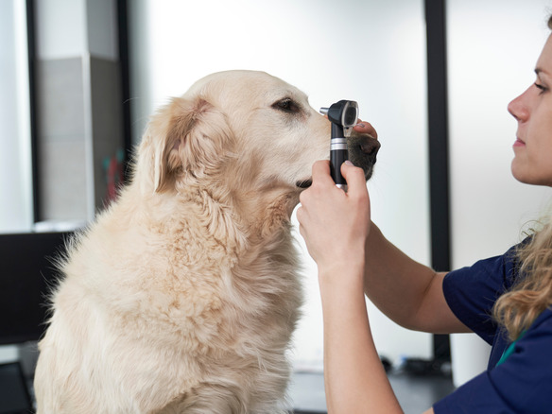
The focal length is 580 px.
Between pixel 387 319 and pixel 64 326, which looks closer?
pixel 64 326

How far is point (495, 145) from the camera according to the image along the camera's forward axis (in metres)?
2.73

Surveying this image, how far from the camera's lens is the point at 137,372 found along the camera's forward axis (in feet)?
3.37

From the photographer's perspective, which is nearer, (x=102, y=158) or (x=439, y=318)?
(x=439, y=318)

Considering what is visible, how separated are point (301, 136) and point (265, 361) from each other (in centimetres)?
49

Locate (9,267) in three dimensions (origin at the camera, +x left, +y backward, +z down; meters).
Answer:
(0.99, -2.15, 0.23)

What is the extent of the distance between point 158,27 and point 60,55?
1.94ft

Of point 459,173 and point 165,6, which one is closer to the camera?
point 459,173

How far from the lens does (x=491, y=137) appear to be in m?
2.74

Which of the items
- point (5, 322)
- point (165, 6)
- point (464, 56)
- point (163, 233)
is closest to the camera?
point (163, 233)

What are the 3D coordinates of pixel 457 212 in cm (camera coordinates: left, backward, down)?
(-89, -282, 3)

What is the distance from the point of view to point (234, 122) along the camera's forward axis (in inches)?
49.8

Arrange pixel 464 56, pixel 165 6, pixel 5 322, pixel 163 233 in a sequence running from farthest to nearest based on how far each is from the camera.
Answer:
pixel 165 6
pixel 464 56
pixel 5 322
pixel 163 233

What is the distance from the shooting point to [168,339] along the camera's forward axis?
1.06 metres

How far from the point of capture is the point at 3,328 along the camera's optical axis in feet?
7.05

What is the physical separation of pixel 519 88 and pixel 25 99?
2527 millimetres

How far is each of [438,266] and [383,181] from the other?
1.63 feet

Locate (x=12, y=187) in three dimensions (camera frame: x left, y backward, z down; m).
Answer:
(1.41, -3.10, -0.10)

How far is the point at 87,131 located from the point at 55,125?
187mm

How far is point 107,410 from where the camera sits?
107cm

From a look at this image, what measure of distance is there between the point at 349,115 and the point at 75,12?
2608mm

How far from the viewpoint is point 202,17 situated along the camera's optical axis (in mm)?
3285

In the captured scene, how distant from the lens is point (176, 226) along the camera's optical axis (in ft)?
3.82
